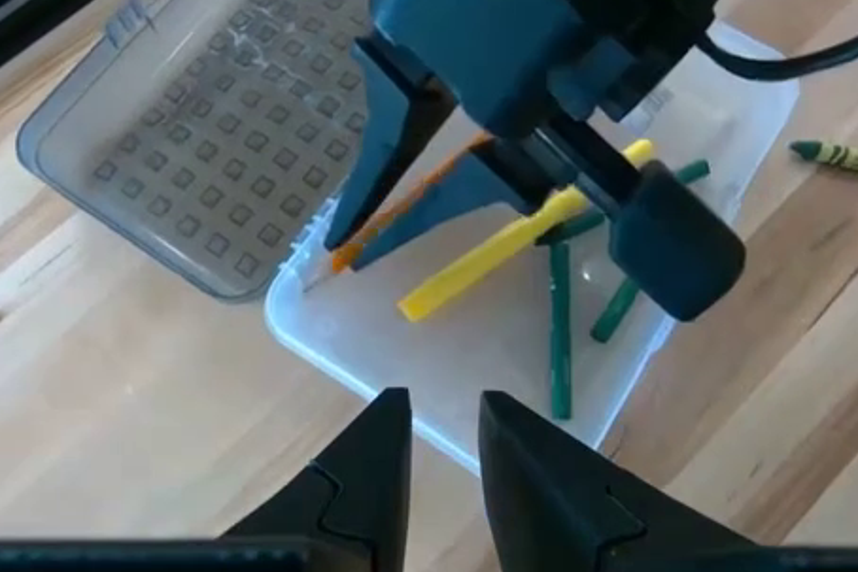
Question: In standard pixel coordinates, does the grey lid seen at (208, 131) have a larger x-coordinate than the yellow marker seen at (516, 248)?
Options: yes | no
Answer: no

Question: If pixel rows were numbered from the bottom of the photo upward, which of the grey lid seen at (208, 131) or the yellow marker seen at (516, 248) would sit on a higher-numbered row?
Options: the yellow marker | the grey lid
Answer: the grey lid

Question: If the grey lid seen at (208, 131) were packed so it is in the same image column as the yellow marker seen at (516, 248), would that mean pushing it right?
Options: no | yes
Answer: yes

